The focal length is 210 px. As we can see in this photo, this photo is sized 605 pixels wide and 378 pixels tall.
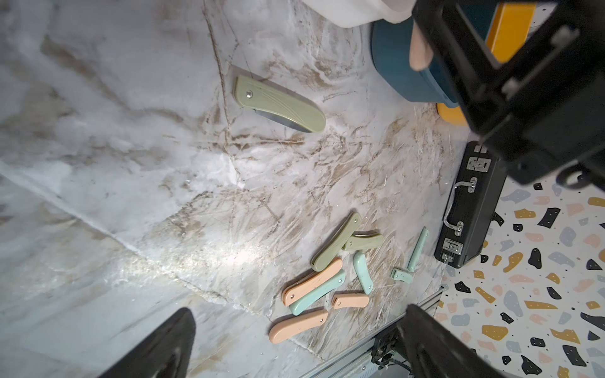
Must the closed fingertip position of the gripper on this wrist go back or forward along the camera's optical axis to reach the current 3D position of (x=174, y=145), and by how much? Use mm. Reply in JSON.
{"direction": "forward", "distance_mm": 62}

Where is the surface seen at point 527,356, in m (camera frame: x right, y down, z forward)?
(0.613, 0.401, 0.568)

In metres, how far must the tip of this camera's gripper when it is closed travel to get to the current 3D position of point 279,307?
0.19

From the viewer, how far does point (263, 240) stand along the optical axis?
0.23 metres

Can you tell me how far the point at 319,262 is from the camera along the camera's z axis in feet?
0.90

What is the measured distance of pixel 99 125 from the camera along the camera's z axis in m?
0.13

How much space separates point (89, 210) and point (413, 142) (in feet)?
1.35

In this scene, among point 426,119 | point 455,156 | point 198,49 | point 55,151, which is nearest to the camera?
point 55,151

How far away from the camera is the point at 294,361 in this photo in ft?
1.02

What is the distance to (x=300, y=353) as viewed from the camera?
317 millimetres

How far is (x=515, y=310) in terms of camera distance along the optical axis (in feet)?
1.92

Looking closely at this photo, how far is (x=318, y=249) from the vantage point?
283 mm

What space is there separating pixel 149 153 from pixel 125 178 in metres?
0.02

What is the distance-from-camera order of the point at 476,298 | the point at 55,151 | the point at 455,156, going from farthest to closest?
the point at 476,298, the point at 455,156, the point at 55,151

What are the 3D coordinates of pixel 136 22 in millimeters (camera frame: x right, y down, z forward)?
(-99, -99, 130)

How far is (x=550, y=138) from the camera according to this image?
0.09 meters

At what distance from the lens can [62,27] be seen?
0.374ft

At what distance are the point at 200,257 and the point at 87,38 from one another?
0.15 m

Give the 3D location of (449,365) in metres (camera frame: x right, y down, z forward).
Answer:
(0.046, 0.049, 0.065)

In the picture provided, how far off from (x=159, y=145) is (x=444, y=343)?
0.19 meters

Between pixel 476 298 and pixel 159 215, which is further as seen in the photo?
pixel 476 298

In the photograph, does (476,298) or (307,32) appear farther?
(476,298)

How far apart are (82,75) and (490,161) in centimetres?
65.4

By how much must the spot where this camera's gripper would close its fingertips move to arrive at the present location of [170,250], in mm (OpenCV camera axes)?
(-104, -9, 78)

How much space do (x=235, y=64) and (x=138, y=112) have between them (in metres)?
0.08

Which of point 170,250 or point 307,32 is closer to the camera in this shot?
point 170,250

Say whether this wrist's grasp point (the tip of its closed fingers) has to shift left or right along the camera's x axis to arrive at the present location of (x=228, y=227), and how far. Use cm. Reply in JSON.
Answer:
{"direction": "left", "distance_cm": 6.6}
